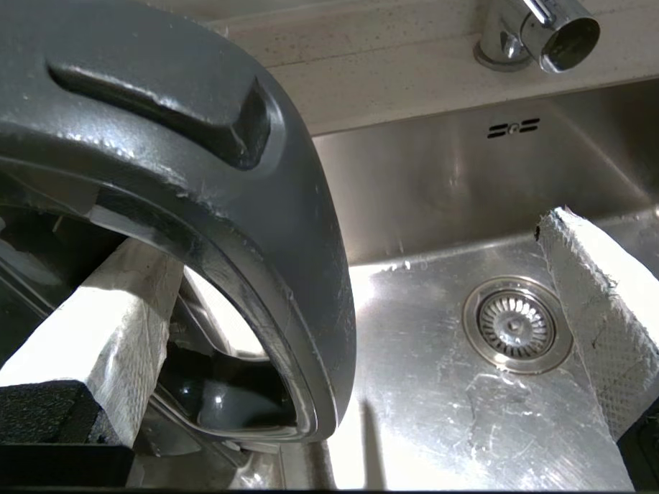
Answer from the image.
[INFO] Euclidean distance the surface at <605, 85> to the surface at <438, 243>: 227 mm
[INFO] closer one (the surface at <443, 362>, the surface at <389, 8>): the surface at <389, 8>
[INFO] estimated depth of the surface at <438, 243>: 557 mm
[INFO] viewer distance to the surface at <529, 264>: 560 mm
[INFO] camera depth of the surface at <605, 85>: 424 mm
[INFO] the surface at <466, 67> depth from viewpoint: 428 mm
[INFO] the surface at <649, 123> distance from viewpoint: 470 mm
